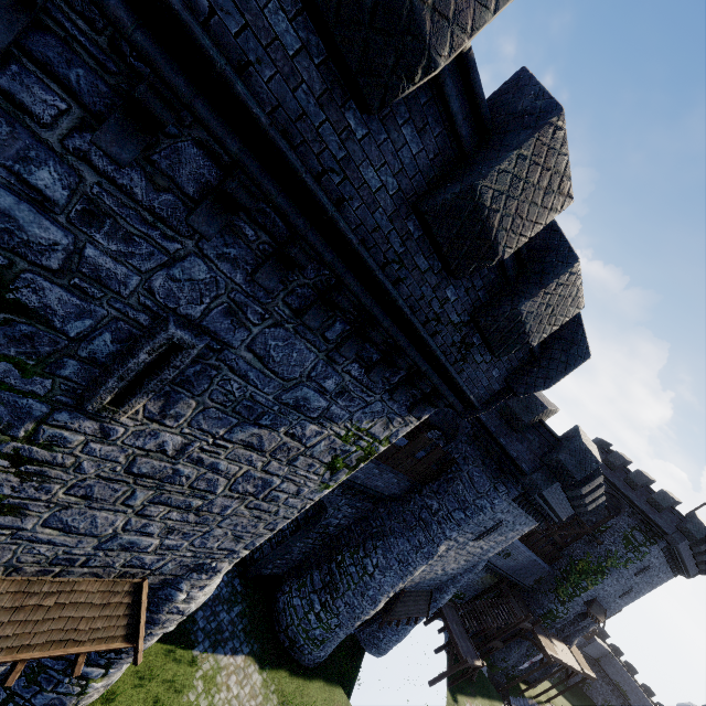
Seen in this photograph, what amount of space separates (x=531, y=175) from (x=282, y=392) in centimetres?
489

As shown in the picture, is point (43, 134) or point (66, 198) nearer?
point (43, 134)

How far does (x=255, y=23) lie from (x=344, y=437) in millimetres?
6910

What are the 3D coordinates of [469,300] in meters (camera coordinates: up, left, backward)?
(0.89, -1.97, -5.97)

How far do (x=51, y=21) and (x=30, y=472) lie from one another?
5.70 metres

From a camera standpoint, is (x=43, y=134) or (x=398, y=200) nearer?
(x=43, y=134)

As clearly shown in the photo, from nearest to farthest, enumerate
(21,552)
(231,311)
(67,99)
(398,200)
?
(67,99) < (398,200) < (231,311) < (21,552)

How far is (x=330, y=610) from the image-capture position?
17.3 m

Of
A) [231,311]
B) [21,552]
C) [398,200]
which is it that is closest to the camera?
[398,200]

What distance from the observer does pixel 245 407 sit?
622cm

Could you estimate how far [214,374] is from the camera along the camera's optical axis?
217 inches

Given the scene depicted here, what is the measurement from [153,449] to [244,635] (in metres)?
15.1

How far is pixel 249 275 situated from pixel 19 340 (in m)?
2.74

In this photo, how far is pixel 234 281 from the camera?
469 cm

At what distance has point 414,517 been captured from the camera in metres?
17.9

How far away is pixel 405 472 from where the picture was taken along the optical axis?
53.4 ft

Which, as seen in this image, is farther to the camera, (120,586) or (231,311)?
(120,586)

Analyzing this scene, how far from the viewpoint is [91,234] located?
375 centimetres

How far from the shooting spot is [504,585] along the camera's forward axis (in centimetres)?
3266

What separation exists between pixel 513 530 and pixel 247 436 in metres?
20.5

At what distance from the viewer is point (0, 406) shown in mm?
4539

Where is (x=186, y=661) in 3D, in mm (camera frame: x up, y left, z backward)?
(-11737, 6320, -13438)

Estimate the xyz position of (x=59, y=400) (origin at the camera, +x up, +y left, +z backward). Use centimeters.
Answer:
(-65, 400, -480)
